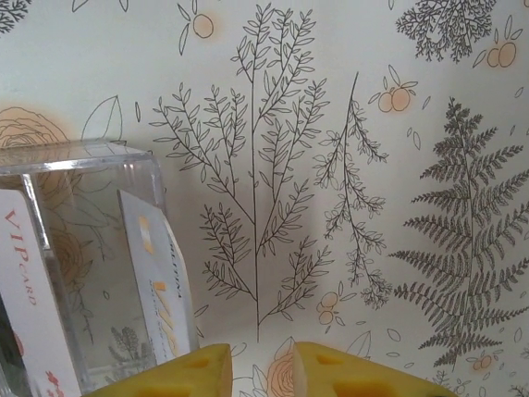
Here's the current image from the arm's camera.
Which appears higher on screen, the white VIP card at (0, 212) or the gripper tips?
The white VIP card at (0, 212).
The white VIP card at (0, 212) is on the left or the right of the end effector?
Left.
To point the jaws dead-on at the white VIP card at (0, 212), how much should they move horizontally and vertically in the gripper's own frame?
Left: 7.5 centimeters, then up: 3.1 centimeters.
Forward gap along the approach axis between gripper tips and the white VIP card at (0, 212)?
2.5 centimeters.
